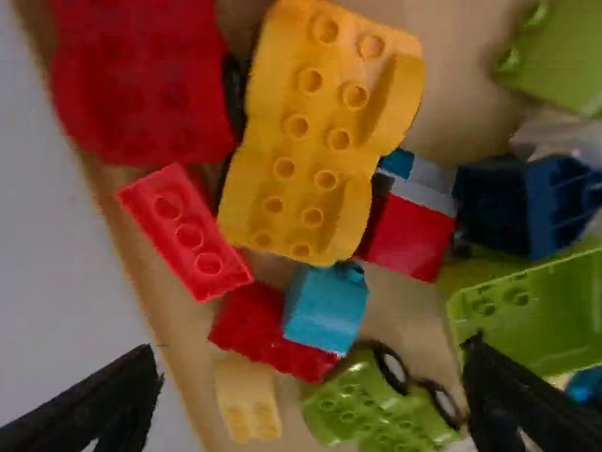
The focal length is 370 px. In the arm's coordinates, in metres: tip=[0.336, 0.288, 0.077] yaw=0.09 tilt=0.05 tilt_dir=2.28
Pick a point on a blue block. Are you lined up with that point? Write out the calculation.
Blue block: pixel (326, 298)
Where the gripper would land: (314, 249)
Error right in the image ≈ 0.005 m
Error up in the image ≈ -0.029 m
Image right, in the arm's axes = (cos(yaw), sin(yaw)) = (cos(0.09), sin(0.09)) = (0.996, 0.090)
Image up, in the arm's axes = (-sin(yaw), cos(yaw)) = (-0.090, 0.996)
Move = error right · image right + error up · image up = 0.005 · (0.996, 0.090) + (-0.029) · (-0.090, 0.996) = (0.008, -0.028) m
New position = tip + move = (0.336, 0.288) + (0.008, -0.028) = (0.344, 0.260) m
Length of the move = √(0.008² + (-0.028)²) = 0.029 m
Lined up (within 0.02 m)? 0.029 ≥ 0.02, so no
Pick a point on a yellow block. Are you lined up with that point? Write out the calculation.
Yellow block: pixel (337, 80)
Where the gripper would land: (314, 249)
Error right in the image ≈ 0.008 m
Error up in the image ≈ 0.066 m
Image right, in the arm's axes = (cos(yaw), sin(yaw)) = (cos(0.09), sin(0.09)) = (0.996, 0.090)
Image up, in the arm's axes = (-sin(yaw), cos(yaw)) = (-0.090, 0.996)
Move = error right · image right + error up · image up = 0.008 · (0.996, 0.090) + 0.066 · (-0.090, 0.996) = (0.002, 0.066) m
New position = tip + move = (0.336, 0.288) + (0.002, 0.066) = (0.338, 0.354) m
Length of the move = √(0.002² + 0.066²) = 0.066 m
Lined up (within 0.02 m)? 0.066 ≥ 0.02, so no
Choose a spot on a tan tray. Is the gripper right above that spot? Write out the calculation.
Tan tray: pixel (467, 118)
Where the gripper would land: (314, 249)
Error right in the image ≈ 0.066 m
Error up in the image ≈ 0.049 m
Image right, in the arm's axes = (cos(yaw), sin(yaw)) = (cos(0.09), sin(0.09)) = (0.996, 0.090)
Image up, in the arm's axes = (-sin(yaw), cos(yaw)) = (-0.090, 0.996)
Move = error right · image right + error up · image up = 0.066 · (0.996, 0.090) + 0.049 · (-0.090, 0.996) = (0.061, 0.055) m
New position = tip + move = (0.336, 0.288) + (0.061, 0.055) = (0.397, 0.343) m
Length of the move = √(0.061² + 0.055²) = 0.082 m
Lined up (within 0.02 m)? 0.082 ≥ 0.02, so no
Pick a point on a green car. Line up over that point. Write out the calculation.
Green car: pixel (371, 405)
Where the gripper would land: (314, 249)
Error right in the image ≈ 0.033 m
Error up in the image ≈ -0.109 m
Image right, in the arm's axes = (cos(yaw), sin(yaw)) = (cos(0.09), sin(0.09)) = (0.996, 0.090)
Image up, in the arm's axes = (-sin(yaw), cos(yaw)) = (-0.090, 0.996)
Move = error right · image right + error up · image up = 0.033 · (0.996, 0.090) + (-0.109) · (-0.090, 0.996) = (0.043, -0.106) m
New position = tip + move = (0.336, 0.288) + (0.043, -0.106) = (0.379, 0.182) m
Length of the move = √(0.043² + (-0.106)²) = 0.114 m
Already lined up (within 0.02 m)? 0.114 ≥ 0.02, so no
